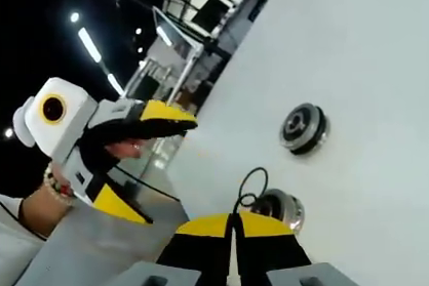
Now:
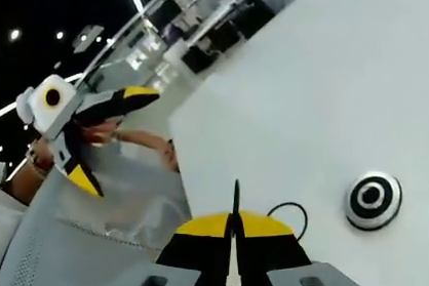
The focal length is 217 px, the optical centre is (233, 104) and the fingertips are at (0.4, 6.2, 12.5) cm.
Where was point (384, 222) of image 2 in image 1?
[311, 138]
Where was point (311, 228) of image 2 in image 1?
[270, 180]
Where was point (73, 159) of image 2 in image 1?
[96, 179]
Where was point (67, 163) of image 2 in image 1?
[89, 186]
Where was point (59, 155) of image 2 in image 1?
[76, 178]
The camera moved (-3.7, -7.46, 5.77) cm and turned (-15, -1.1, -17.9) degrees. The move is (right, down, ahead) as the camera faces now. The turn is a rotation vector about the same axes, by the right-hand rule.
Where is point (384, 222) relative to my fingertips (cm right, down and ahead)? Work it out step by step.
Match in image 1: (311, 138)
Lens distortion: too large to triangulate
Estimated depth ≈ 9.8 cm
Right of the camera ≈ 9.6 cm
Down from the camera ≈ 7.5 cm
Offset = (right, down, depth) - fingertips = (9.6, 7.5, 9.8) - (0.4, 6.2, 12.5) = (9.2, 1.3, -2.7) cm
Between the fingers? no
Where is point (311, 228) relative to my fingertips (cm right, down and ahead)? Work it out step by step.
Match in image 1: (270, 180)
Lens distortion: too large to triangulate
Estimated depth ≈ 14.5 cm
Right of the camera ≈ 6.2 cm
Down from the camera ≈ 9.9 cm
Offset = (right, down, depth) - fingertips = (6.2, 9.9, 14.5) - (0.4, 6.2, 12.5) = (5.8, 3.7, 2.0) cm
Between the fingers? no
